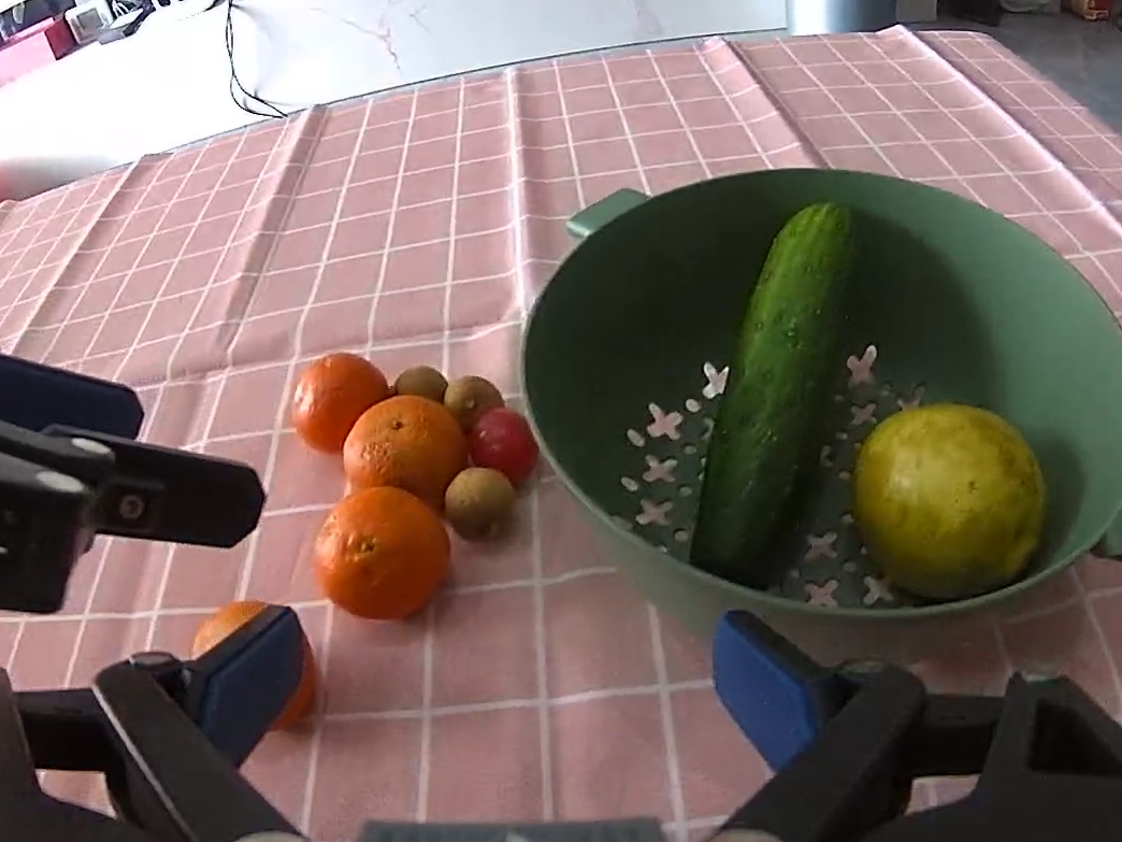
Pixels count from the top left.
* **the cucumber at (770, 430) or the red cherry tomato at (501, 440) nearer camera:** the cucumber
* **the small yellow-brown round fruit at (483, 499) width across:** 1.0 inches
* **the yellow-green fruit at (949, 494) depth value:** 8.1 inches
